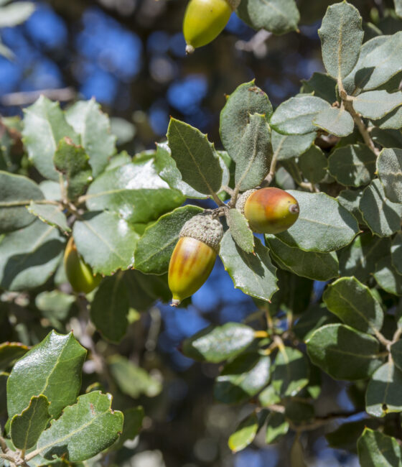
The Euclidean distance from the acorn cap @ (204, 230) to the green leaf @ (133, 192) measures 5.0 cm.
A grasp on the green leaf @ (133, 192) requires a jaw opening of about 2.1 cm.
In real life, the acorn cap @ (204, 230) is about 1.2 cm long.
Measured from the camera, the green leaf @ (133, 192) is 27.1 cm away.
